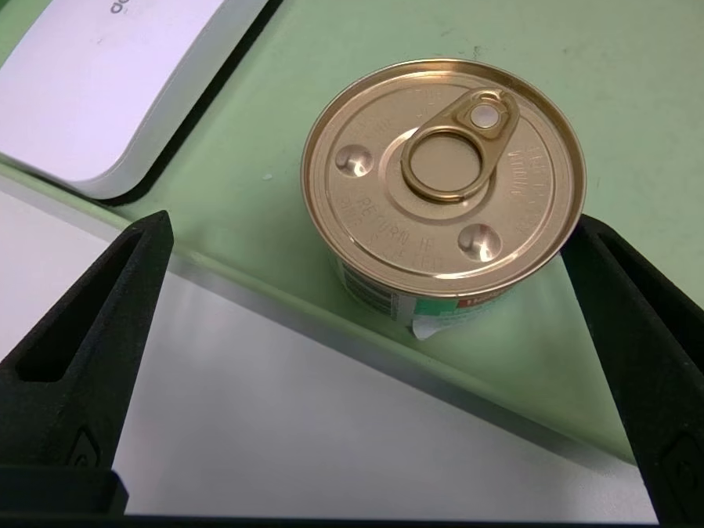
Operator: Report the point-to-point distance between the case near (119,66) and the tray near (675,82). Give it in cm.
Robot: Best guess: 17.8 centimetres.
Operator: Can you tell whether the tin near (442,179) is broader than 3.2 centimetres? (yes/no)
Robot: Yes.
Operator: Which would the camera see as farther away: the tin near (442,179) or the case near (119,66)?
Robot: The farther one is the case.
